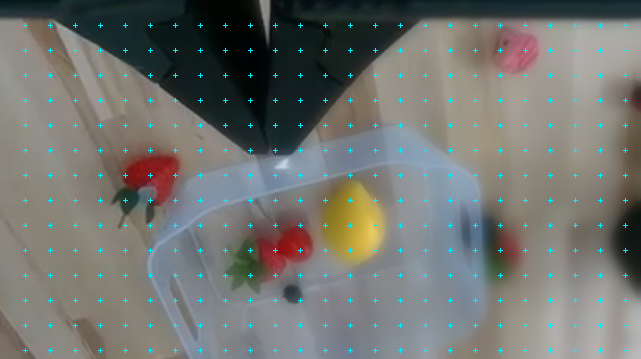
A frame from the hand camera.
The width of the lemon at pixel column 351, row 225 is 1.9 inches.
